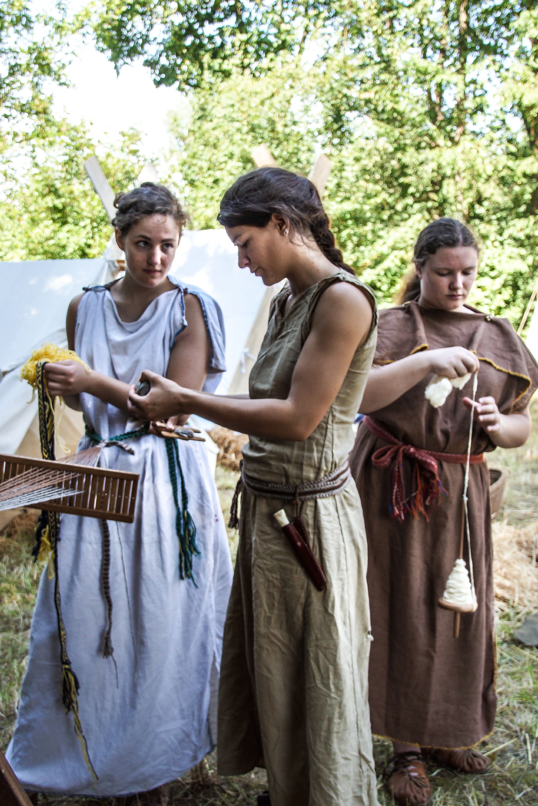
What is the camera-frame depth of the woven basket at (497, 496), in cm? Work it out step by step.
Opposite edges: (493, 468), (492, 520)
Real size parallel to the image plane ≈ 35.6 cm
Apparent size = √((493 − 492)² + (520 − 468)²) = 52 px
Focal length ≈ 650 px
Distance = focal length × real size ÷ apparent size = 650 × 35.6 ÷ 52 = 445.0 cm
